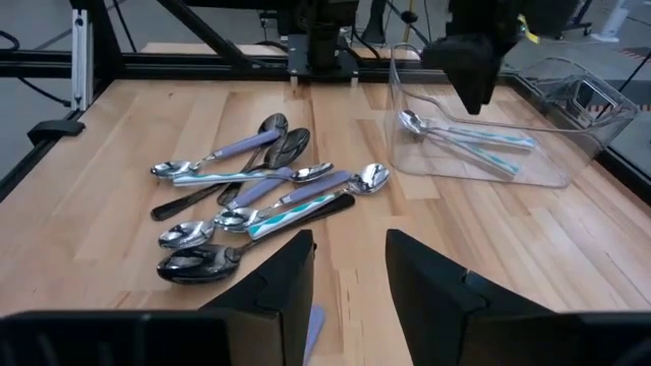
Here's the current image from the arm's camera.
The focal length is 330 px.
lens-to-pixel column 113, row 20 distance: 54 cm
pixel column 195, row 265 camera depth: 27 cm
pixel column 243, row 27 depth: 86 cm
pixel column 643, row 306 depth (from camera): 29 cm
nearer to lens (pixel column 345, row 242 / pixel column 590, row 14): Pixel column 345, row 242
